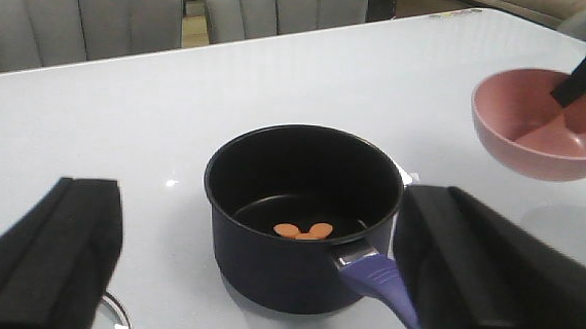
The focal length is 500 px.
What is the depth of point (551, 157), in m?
0.424
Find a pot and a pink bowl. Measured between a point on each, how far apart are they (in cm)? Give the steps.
Pot: at (303, 177), depth ≈ 52.3 cm
Pink bowl: at (514, 103), depth ≈ 52.2 cm
Gap in the image plane ≈ 22.9 cm
Depth gap = 52.3 - 52.2 = 0.1 cm
Distance = √(gap in the image plane² + depth gap²) = √(22.9² + 0.1²) = 22.9 cm
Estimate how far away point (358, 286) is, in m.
0.340
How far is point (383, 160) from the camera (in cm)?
45.2
